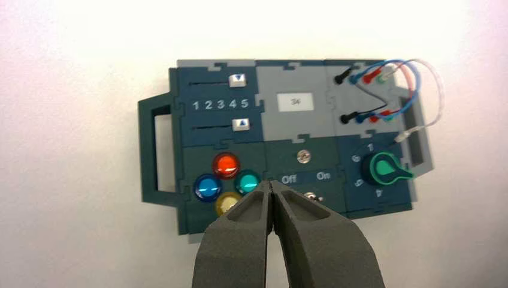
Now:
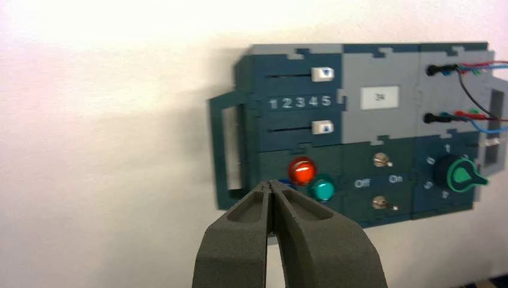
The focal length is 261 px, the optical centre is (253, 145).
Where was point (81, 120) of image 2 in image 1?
hidden
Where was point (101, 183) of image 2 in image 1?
hidden
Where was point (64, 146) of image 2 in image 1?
[124, 131]
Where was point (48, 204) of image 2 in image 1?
[100, 181]
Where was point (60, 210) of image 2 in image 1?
[109, 188]
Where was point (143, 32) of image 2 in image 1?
[197, 50]
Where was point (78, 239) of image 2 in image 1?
[119, 218]
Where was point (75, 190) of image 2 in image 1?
[126, 170]
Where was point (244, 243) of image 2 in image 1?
on the gripper
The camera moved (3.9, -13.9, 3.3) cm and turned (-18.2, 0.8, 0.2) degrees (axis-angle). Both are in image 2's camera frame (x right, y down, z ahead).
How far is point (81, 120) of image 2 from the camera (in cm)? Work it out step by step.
Same point in image 1: hidden, so can't triangulate
Depth by eye ≈ 31.8 cm
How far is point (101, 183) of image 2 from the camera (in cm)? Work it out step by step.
Same point in image 1: hidden, so can't triangulate
Depth by eye ≈ 33.4 cm
